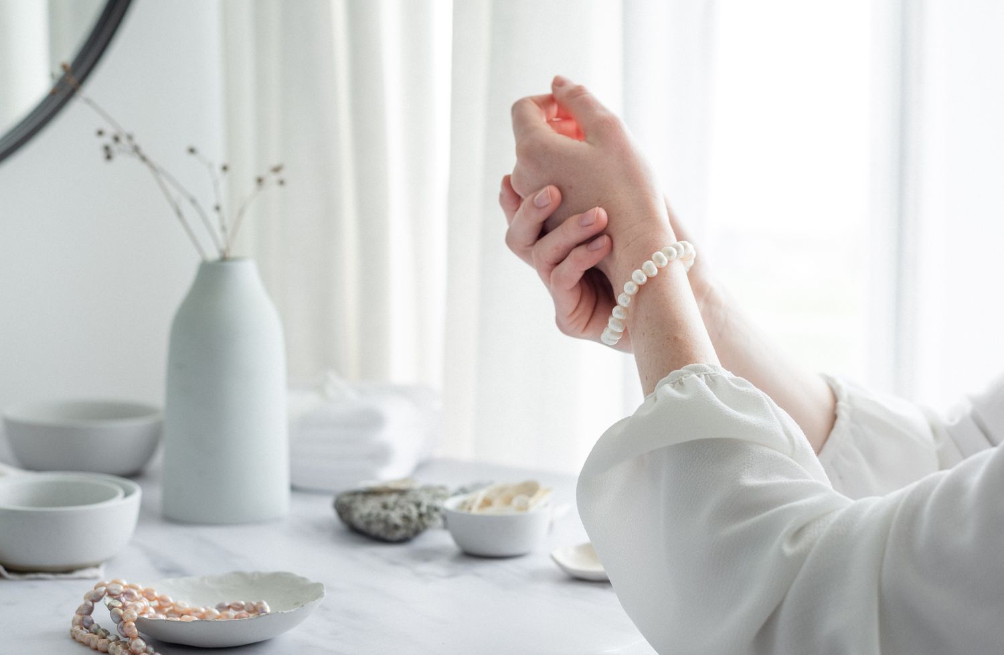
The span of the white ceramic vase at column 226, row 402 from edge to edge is 3.7 inches.
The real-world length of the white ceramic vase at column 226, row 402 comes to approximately 8.2 inches.
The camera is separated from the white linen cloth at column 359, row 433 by 52.3 inches.
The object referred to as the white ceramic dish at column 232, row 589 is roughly 4.9 inches long.
